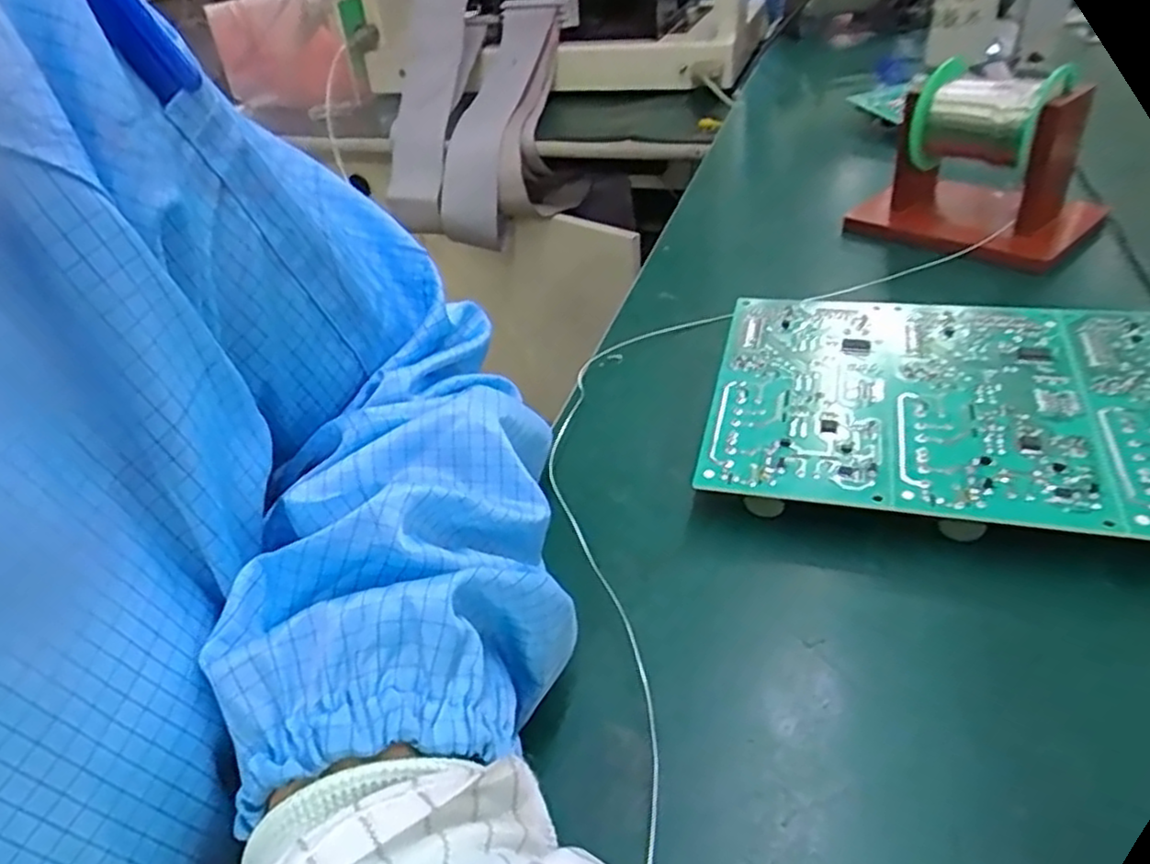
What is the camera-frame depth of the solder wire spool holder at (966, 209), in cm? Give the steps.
Edge pixels: (843, 216), (1108, 214)
Physical size across the view ≈ 17.8 cm
Size in pixels = √((1108 − 843)² + (216 − 214)²) = 265 px
Focal length ≈ 720 px
Depth = focal length × physical size ÷ size in pixels = 720 × 17.8 ÷ 265 = 48.4 cm
